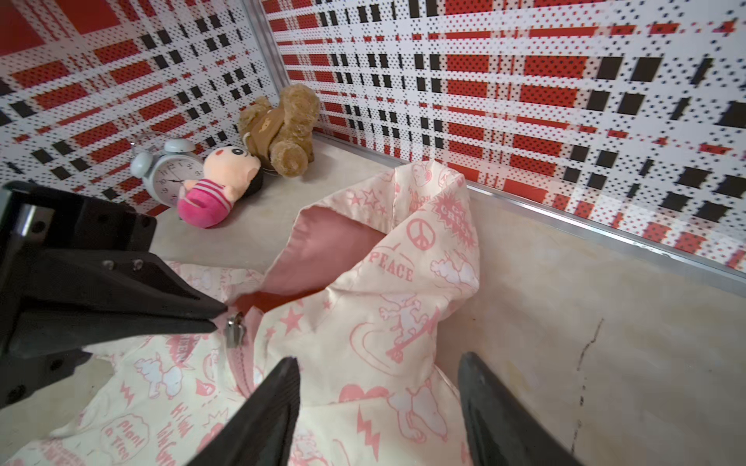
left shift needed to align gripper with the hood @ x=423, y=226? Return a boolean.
false
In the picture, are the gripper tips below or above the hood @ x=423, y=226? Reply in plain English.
In the picture, the gripper tips are below the hood @ x=423, y=226.
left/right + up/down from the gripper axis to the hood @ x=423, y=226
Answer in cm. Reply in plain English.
The in-plane displacement from the gripper axis to the hood @ x=423, y=226 amounts to 4.4 cm to the right and 2.1 cm down.
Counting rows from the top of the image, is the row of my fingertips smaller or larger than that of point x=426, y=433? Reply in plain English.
The row number is smaller for the fingertips.
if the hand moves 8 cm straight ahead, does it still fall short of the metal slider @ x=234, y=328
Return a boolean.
false
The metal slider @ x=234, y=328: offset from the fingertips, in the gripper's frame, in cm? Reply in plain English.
It's 8.6 cm to the left, 3.2 cm down and 5.2 cm forward in the gripper's frame.
